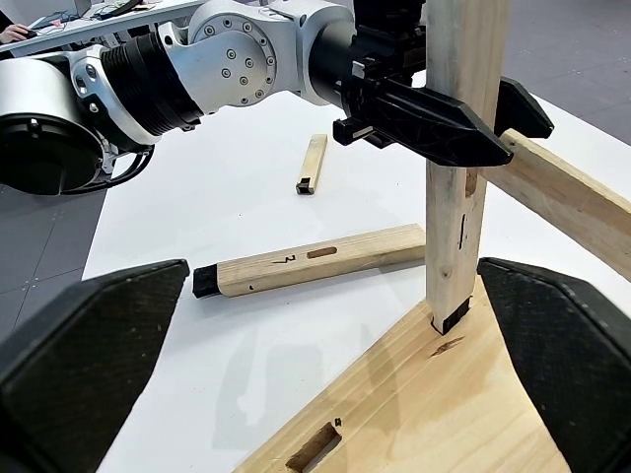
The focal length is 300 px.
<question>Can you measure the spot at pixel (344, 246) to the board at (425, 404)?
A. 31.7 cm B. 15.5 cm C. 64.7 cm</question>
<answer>B.</answer>
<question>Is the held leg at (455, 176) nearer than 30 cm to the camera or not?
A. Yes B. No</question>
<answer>A.</answer>
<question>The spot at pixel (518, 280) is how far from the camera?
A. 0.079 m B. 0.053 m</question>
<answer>A.</answer>
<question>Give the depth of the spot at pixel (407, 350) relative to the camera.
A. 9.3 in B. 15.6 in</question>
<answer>A.</answer>
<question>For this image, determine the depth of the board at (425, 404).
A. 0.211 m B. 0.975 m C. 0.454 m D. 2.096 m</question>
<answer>A.</answer>
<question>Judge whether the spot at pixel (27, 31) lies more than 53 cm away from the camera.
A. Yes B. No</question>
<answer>A.</answer>
